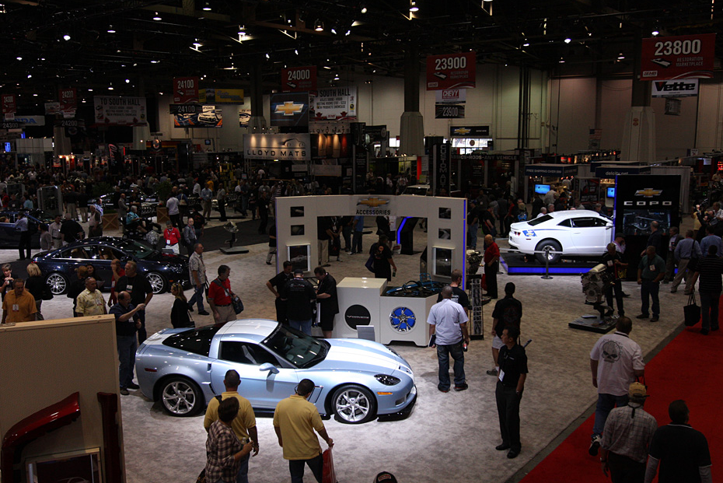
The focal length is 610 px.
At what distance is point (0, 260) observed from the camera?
57.9ft

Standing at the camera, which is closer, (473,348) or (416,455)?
(416,455)

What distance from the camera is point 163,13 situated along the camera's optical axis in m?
26.4

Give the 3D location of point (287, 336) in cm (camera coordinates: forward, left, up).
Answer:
(801, 99, -126)

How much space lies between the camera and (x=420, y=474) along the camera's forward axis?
636 cm

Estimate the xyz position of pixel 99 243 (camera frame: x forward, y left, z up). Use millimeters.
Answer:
(13689, 5966, -35)

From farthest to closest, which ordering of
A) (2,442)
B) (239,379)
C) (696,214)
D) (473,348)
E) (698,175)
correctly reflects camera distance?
1. (698,175)
2. (696,214)
3. (473,348)
4. (239,379)
5. (2,442)

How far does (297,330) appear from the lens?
329 inches

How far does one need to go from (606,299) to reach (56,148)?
139ft

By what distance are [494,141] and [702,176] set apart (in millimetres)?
17386

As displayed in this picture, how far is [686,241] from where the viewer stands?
43.2 ft

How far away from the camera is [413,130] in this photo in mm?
31024

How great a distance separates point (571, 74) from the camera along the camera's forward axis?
4146 cm

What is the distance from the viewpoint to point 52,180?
29.8 meters

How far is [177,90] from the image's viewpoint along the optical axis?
27587 millimetres

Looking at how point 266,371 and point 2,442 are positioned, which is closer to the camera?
point 2,442

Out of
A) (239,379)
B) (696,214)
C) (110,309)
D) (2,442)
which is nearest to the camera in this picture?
(2,442)

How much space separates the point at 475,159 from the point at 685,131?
15.9 metres

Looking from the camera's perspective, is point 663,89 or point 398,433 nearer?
point 398,433

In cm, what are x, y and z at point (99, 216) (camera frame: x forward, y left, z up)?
(1675, 728, 69)

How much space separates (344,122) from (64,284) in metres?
17.5

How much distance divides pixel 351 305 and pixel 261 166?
27249 mm

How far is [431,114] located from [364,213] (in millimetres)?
34917
